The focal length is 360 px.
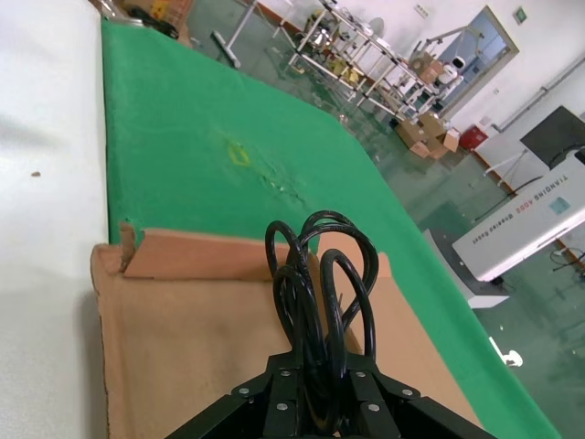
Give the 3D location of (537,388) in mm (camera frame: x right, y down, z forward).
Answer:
(1672, 1145, 2432)

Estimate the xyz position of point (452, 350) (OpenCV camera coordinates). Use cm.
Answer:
(22.8, 18.6, 51.2)

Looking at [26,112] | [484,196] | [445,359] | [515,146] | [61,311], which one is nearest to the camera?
[61,311]

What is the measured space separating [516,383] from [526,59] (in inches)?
265.07

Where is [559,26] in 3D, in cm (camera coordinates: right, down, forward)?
(403.1, -297.1, 538.4)

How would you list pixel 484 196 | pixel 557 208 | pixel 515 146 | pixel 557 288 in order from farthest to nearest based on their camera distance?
1. pixel 515 146
2. pixel 484 196
3. pixel 557 288
4. pixel 557 208

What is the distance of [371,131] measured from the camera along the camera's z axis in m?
4.184

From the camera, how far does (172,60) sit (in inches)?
22.99

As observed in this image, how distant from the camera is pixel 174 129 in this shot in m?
0.460

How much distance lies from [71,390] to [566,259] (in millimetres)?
6843

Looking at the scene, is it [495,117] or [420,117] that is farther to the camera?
[495,117]

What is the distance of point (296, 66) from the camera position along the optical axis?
164.77 inches

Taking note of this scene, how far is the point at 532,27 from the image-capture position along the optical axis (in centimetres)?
531.9

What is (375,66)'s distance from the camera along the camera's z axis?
4.339 metres

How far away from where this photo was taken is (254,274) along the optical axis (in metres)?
0.355

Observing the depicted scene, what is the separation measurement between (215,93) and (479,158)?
7.030 m

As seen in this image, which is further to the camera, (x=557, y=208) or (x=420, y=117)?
(x=420, y=117)

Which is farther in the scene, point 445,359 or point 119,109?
point 445,359

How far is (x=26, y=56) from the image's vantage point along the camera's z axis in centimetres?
39.3

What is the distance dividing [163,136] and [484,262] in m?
2.186

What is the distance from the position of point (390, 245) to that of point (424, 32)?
17.808ft

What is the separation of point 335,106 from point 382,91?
1.242 meters

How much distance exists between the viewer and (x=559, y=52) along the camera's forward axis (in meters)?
5.653
